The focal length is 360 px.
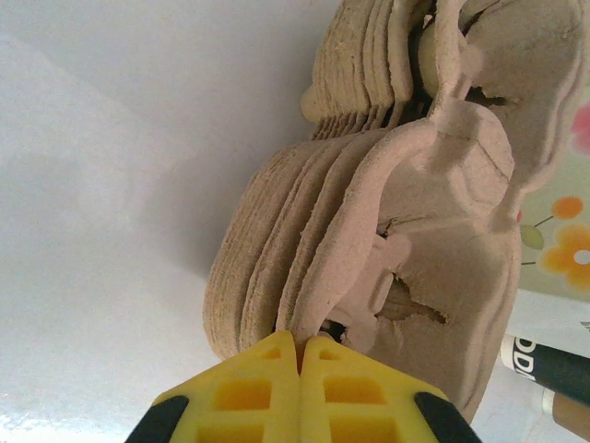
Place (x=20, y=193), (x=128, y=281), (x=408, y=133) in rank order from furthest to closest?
(x=128, y=281), (x=20, y=193), (x=408, y=133)

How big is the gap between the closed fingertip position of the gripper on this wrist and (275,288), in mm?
22

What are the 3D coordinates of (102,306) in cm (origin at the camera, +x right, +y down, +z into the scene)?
(-8.1, 3.6, 15.1)

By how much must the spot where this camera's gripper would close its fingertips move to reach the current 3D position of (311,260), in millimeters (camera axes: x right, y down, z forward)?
(3, -24, 5)

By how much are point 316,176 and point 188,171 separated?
3.22 inches

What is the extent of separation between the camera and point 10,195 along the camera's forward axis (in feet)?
0.428

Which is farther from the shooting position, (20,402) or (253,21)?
(253,21)

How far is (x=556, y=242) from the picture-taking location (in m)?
0.205

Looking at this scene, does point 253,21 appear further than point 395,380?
Yes

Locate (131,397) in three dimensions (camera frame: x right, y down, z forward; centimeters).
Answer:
(-7.4, 7.9, 16.1)

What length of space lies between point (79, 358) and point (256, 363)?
0.111 metres

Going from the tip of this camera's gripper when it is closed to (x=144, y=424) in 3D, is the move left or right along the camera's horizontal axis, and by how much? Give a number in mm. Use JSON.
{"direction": "left", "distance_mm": 25}

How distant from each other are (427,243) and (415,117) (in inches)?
1.93

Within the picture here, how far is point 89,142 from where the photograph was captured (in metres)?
0.144

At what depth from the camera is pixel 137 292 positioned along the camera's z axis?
159 millimetres

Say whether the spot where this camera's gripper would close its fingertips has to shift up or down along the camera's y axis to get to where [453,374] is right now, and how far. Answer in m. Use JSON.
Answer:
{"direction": "down", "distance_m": 0.022}

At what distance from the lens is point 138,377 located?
162 millimetres

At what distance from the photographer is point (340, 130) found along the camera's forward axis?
5.75 inches

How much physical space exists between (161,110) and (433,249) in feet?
0.423

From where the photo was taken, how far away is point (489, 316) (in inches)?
5.36

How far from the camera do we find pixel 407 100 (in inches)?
4.79

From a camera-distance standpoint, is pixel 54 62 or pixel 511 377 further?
pixel 511 377

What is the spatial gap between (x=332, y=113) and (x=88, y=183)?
0.104 metres

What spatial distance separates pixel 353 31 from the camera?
0.440 feet

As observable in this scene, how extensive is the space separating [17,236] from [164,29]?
0.336 feet

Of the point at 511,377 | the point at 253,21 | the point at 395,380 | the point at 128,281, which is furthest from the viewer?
the point at 511,377

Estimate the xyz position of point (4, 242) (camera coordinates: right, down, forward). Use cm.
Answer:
(-10.6, 0.8, 13.1)
